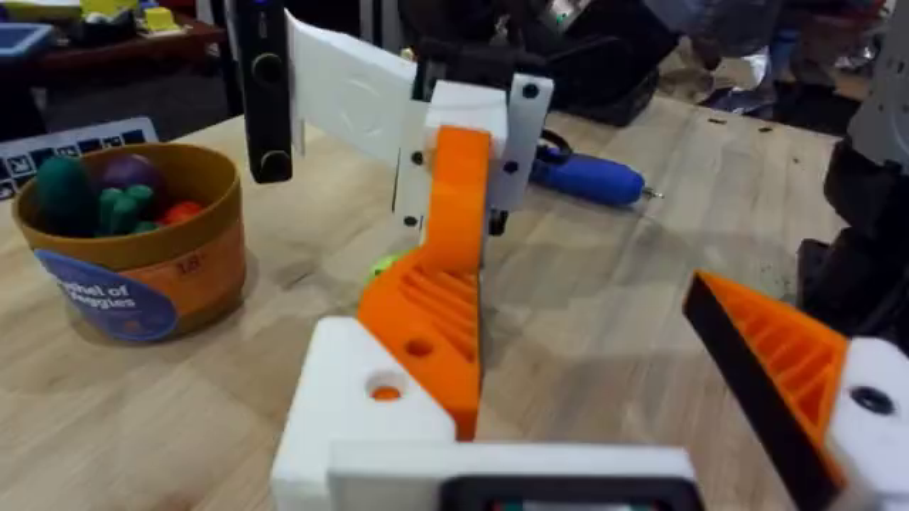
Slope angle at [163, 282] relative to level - 84 deg
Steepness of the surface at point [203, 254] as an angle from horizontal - 85 deg
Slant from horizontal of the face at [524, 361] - 0 deg
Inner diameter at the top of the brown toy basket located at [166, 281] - 13.0 centimetres
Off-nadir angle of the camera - 54 deg
